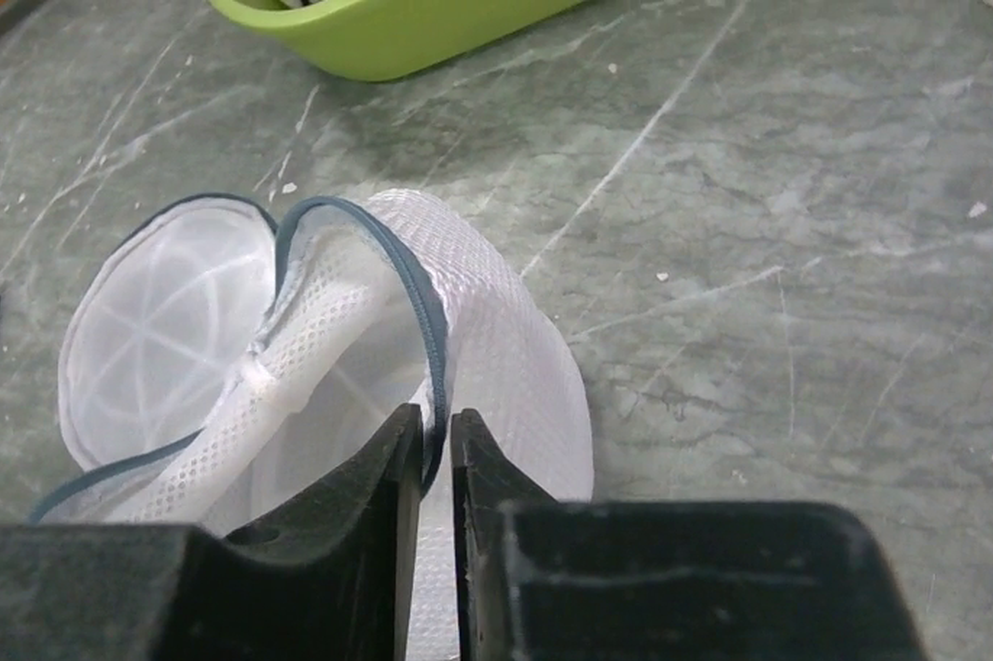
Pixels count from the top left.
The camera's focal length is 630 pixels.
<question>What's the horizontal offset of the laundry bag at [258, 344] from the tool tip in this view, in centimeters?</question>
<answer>left by 7.2</answer>
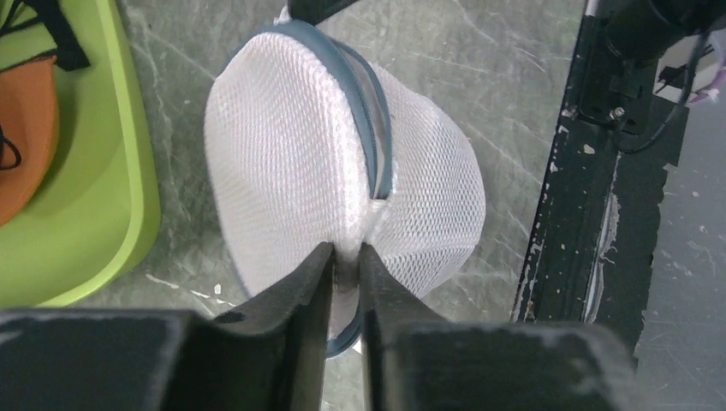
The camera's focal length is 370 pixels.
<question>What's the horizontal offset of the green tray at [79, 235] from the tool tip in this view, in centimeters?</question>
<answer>left by 24.1</answer>
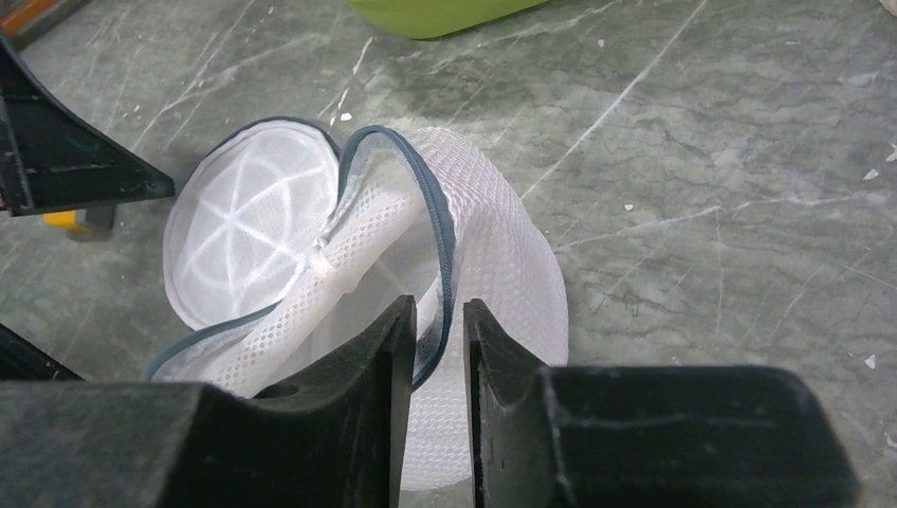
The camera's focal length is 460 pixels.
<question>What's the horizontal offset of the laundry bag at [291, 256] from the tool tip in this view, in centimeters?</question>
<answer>left by 9.6</answer>
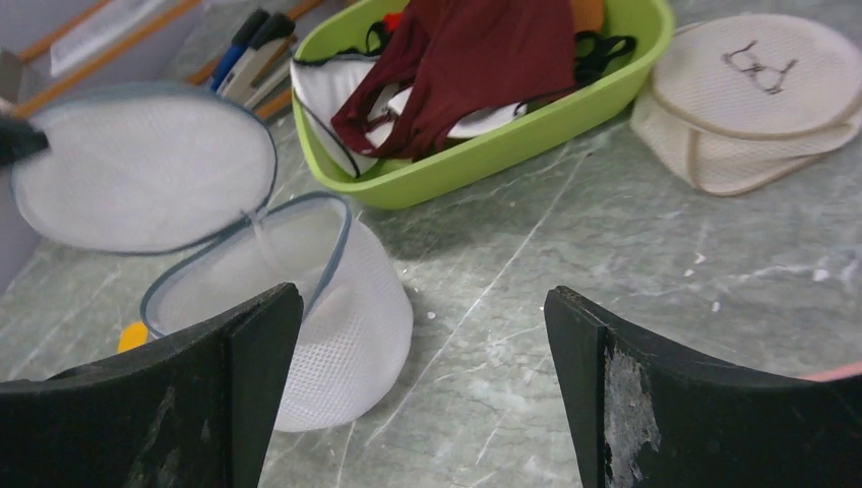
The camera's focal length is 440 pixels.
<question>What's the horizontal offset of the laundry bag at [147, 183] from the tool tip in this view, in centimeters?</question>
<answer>left by 17.8</answer>
